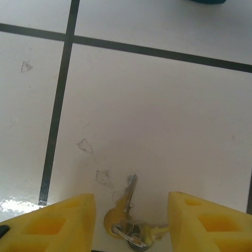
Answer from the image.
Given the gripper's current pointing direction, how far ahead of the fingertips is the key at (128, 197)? about 0.007 m
